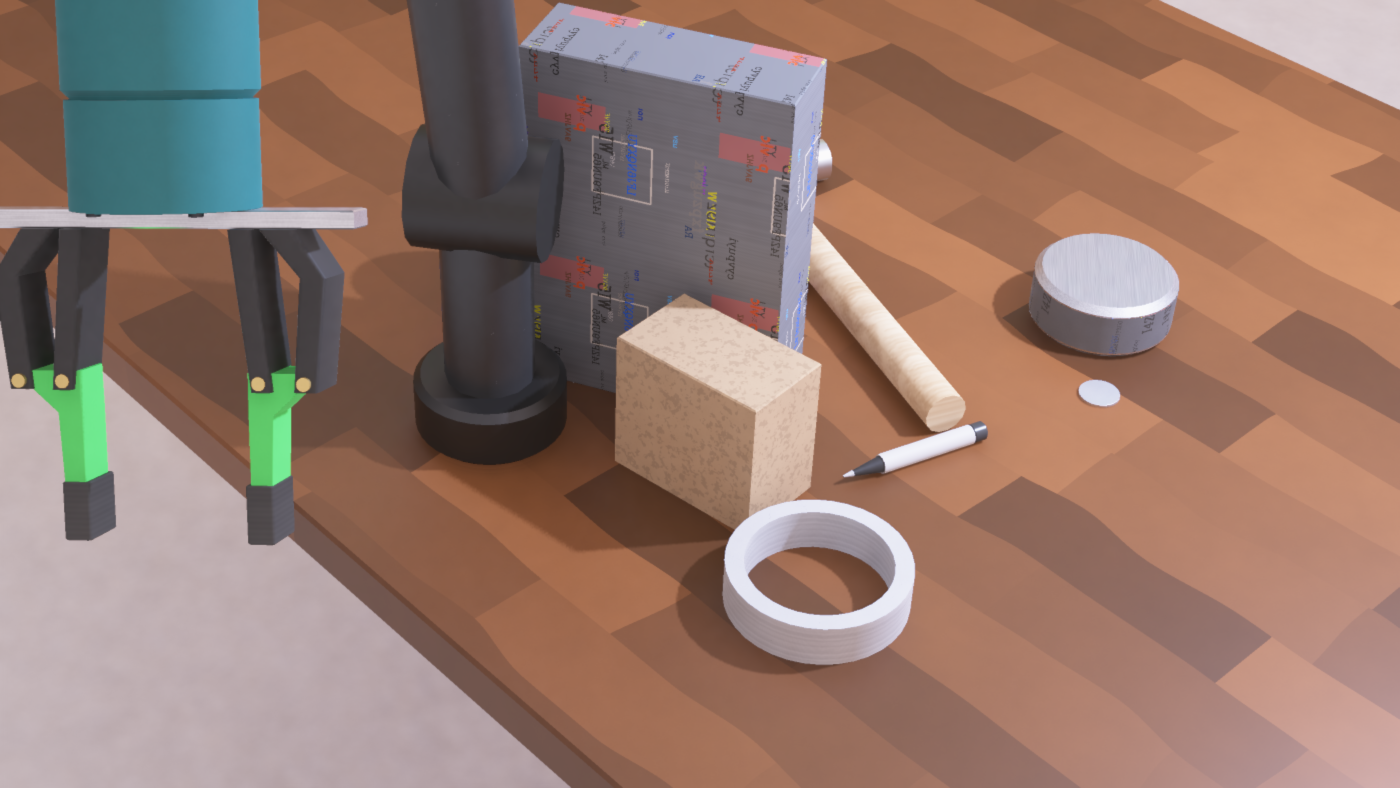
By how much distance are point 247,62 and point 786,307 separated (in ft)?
1.635

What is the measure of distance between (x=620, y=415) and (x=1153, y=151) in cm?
49.1

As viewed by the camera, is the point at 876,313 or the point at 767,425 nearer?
the point at 767,425

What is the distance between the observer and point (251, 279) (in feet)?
2.215

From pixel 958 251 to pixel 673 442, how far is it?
300 mm

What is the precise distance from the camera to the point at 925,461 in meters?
1.155

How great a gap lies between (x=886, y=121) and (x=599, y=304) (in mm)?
363

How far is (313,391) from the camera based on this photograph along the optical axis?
0.679 m

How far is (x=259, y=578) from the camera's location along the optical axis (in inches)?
84.00

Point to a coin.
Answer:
[1099,393]

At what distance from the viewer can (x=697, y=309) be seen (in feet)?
3.656

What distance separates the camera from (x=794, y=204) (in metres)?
1.088

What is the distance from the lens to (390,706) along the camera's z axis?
2002 mm

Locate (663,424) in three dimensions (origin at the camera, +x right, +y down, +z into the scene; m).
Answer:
(-0.019, 0.016, 1.101)

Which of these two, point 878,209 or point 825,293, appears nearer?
point 825,293

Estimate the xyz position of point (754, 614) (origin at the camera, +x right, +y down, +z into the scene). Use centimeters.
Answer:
(2.7, 10.7, 102.7)

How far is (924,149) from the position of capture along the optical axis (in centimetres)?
141.3

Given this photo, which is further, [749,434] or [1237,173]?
[1237,173]
